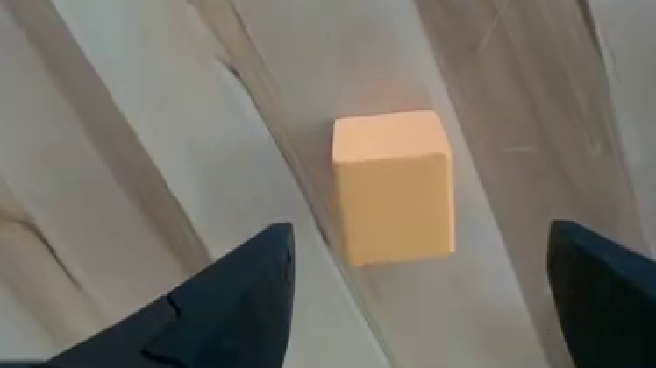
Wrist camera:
Say whether the orange cube is less than 2 in from the pincer tips. (yes/no) Yes.
